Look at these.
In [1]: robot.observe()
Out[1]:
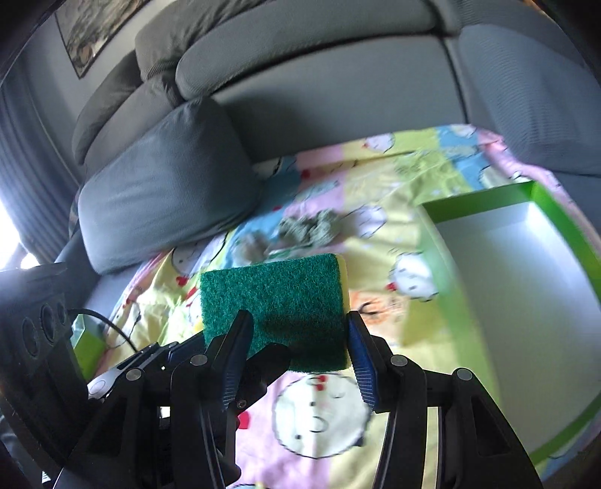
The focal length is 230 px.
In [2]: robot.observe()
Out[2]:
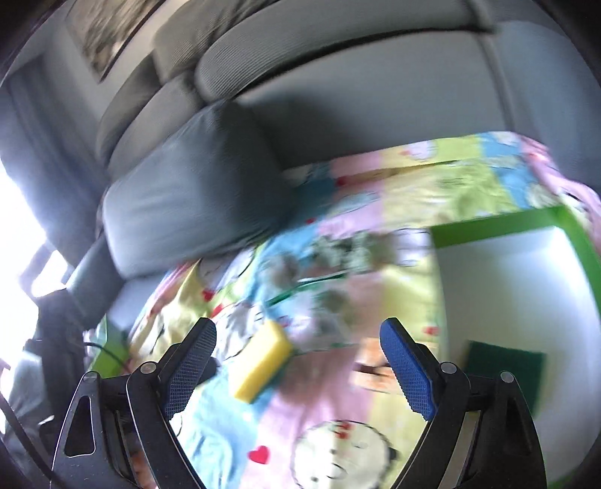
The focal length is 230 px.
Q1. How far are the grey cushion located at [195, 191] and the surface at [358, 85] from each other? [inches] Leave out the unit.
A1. 16.9

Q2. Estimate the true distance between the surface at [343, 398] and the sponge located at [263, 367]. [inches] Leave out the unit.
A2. 3.5

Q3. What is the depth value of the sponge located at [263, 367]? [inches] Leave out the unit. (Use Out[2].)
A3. 8.7

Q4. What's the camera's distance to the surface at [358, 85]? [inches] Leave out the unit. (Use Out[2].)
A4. 15.7

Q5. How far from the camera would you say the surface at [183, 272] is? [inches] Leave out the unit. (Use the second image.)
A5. 20.6

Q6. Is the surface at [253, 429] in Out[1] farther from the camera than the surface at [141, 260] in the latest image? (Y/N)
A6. N

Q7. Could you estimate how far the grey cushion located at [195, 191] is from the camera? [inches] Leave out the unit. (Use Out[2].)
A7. 17.2

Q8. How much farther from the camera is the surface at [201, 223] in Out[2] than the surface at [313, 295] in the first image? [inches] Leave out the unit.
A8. 13.7

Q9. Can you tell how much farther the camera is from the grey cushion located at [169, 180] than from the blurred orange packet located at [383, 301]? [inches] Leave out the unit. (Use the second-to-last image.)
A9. 8.4

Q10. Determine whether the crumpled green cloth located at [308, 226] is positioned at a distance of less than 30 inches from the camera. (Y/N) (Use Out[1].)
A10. Y

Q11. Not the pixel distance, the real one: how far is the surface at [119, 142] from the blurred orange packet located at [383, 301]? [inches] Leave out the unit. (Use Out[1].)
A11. 36.2

